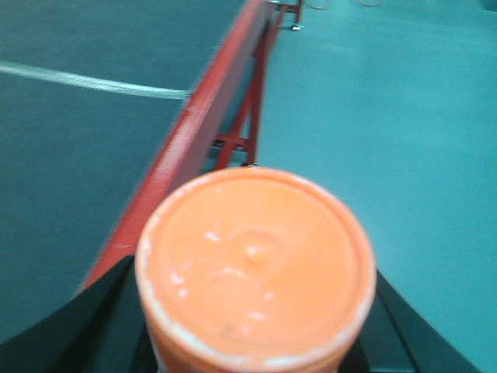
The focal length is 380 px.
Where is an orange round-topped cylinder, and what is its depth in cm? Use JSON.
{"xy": [256, 270], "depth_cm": 8.4}
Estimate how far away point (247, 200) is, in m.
0.095
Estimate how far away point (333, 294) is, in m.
0.080
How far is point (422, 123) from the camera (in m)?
2.132
